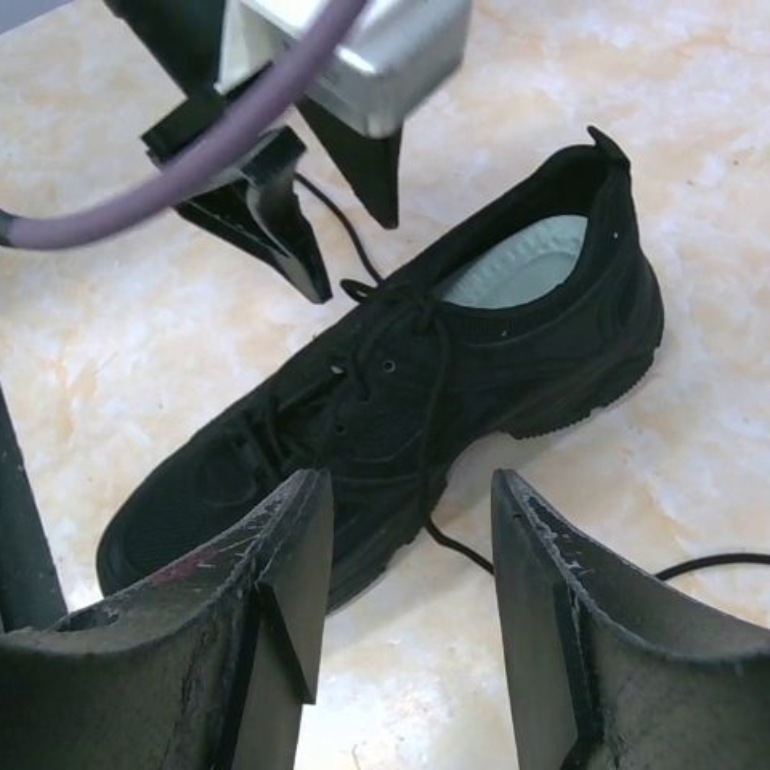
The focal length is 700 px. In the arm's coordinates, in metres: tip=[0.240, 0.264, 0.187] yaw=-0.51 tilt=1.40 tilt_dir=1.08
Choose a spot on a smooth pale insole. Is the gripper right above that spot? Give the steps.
Smooth pale insole: at (522, 268)
Going straight down, the gripper lands at: (460, 642)
Gap right in the picture ~ 0.037 m
Gap up in the picture ~ 0.149 m
Picture right, in the arm's axes = (cos(yaw), sin(yaw)) = (cos(-0.51), sin(-0.51)) = (0.873, -0.488)
Picture up, in the arm's axes = (-sin(yaw), cos(yaw)) = (0.488, 0.873)
Move = gap right * picture right + gap up * picture up = 0.037 * (0.873, -0.488) + 0.149 * (0.488, 0.873) = (0.105, 0.112) m
Target = tip + move = (0.240, 0.264) + (0.105, 0.112) = (0.345, 0.376) m
Distance to move = sqrt(0.105**2 + 0.112**2) = 0.154 m
Lined up (within 0.02 m)? 0.154 >= 0.02, so no
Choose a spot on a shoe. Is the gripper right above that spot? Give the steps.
Shoe: at (502, 337)
Going straight down, the gripper lands at: (460, 642)
Gap right in the picture ~ 0.025 m
Gap up in the picture ~ 0.092 m
Picture right, in the arm's axes = (cos(yaw), sin(yaw)) = (cos(-0.51), sin(-0.51)) = (0.873, -0.488)
Picture up, in the arm's axes = (-sin(yaw), cos(yaw)) = (0.488, 0.873)
Move = gap right * picture right + gap up * picture up = 0.025 * (0.873, -0.488) + 0.092 * (0.488, 0.873) = (0.067, 0.068) m
Target = tip + move = (0.240, 0.264) + (0.067, 0.068) = (0.307, 0.332) m
Distance to move = sqrt(0.067**2 + 0.068**2) = 0.095 m
Lined up (within 0.02 m)? 0.095 >= 0.02, so no
